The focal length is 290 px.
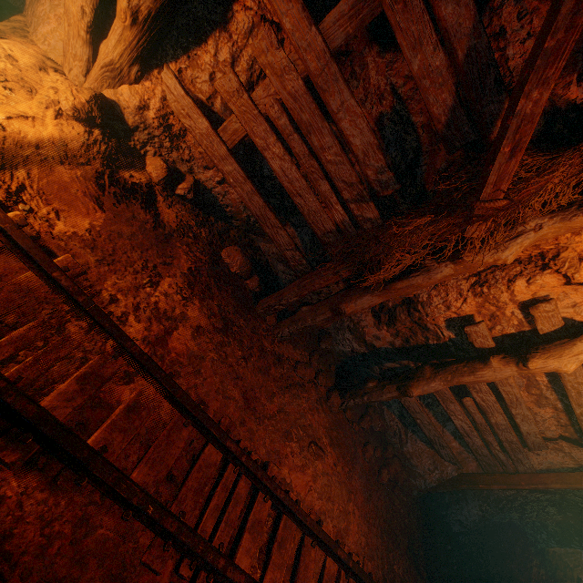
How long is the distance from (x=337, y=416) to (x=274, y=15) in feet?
16.3

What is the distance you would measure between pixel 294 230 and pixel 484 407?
12.5 feet

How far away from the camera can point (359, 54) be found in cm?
268

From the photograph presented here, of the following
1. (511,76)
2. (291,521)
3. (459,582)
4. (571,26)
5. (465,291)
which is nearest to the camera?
(571,26)

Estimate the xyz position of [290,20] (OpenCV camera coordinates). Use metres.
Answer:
(-0.01, -2.26, 2.43)

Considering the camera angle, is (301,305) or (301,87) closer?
(301,87)

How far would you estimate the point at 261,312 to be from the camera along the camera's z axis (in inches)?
159

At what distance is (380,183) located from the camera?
9.61ft

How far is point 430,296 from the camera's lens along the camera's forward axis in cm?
384

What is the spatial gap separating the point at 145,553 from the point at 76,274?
83.0 inches

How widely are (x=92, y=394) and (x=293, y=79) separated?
3113 millimetres

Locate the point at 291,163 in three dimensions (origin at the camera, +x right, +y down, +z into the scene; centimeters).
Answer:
(0, -135, 308)

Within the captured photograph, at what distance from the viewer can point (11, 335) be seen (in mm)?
1908

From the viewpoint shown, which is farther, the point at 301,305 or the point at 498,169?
the point at 301,305

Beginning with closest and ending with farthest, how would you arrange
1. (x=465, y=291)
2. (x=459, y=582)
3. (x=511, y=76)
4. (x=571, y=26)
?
1. (x=571, y=26)
2. (x=511, y=76)
3. (x=465, y=291)
4. (x=459, y=582)

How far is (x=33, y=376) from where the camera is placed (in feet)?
6.28

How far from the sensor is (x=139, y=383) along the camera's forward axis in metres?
2.41

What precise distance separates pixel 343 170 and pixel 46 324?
2852 millimetres

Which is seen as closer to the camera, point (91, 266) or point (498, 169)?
point (498, 169)

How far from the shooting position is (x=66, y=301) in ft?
7.23

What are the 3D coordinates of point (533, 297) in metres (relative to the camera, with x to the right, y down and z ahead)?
(2.76, 0.07, 3.33)

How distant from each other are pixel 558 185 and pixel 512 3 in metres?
1.44

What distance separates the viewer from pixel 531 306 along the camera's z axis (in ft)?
10.8
